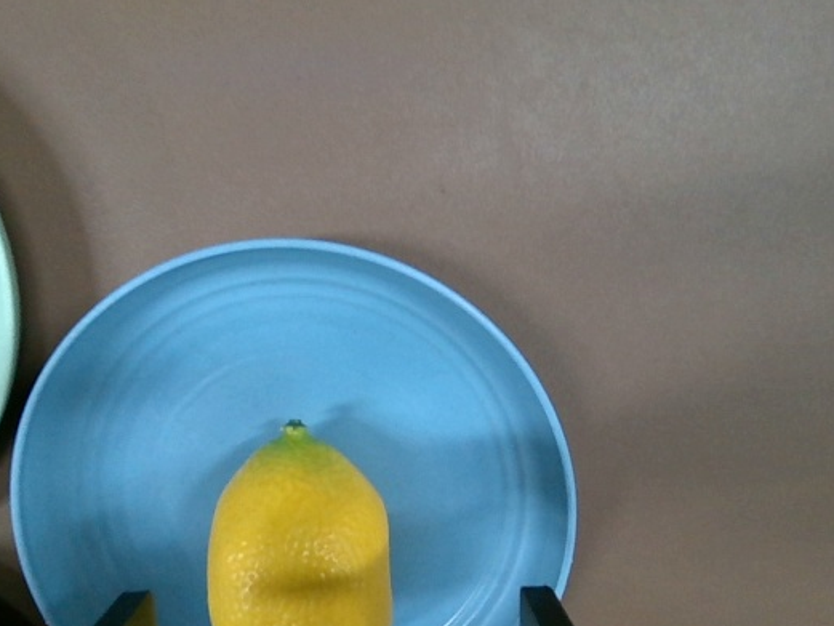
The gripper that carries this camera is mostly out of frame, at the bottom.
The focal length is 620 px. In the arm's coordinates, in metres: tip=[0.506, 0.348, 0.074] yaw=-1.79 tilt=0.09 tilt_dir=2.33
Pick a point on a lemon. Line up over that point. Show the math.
Lemon: pixel (300, 540)
Spot straight below the gripper: (344, 568)
Gap right in the image ≈ -0.013 m
Gap up in the image ≈ 0.008 m
Image right, in the arm's axes = (cos(yaw), sin(yaw)) = (cos(-1.79), sin(-1.79)) = (-0.217, -0.976)
Image up, in the arm's axes = (-sin(yaw), cos(yaw)) = (0.976, -0.217)
Move = gap right · image right + gap up · image up = -0.013 · (-0.217, -0.976) + 0.008 · (0.976, -0.217) = (0.011, 0.011) m
Goal = tip + move = (0.506, 0.348) + (0.011, 0.011) = (0.517, 0.359) m
Distance to move = √(0.011² + 0.011²) = 0.016 m
Already lined up (within 0.02 m)? 0.016 < 0.02, so yes
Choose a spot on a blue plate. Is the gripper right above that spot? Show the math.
Blue plate: pixel (236, 340)
Spot straight below the gripper: (344, 568)
Gap right in the image ≈ -0.041 m
Gap up in the image ≈ 0.060 m
Image right, in the arm's axes = (cos(yaw), sin(yaw)) = (cos(-1.79), sin(-1.79)) = (-0.217, -0.976)
Image up, in the arm's axes = (-sin(yaw), cos(yaw)) = (0.976, -0.217)
Move = gap right · image right + gap up · image up = -0.041 · (-0.217, -0.976) + 0.060 · (0.976, -0.217) = (0.067, 0.027) m
Goal = tip + move = (0.506, 0.348) + (0.067, 0.027) = (0.573, 0.375) m
Distance to move = √(0.067² + 0.027²) = 0.072 m
Lined up (within 0.02 m)? 0.072 ≥ 0.02, so no
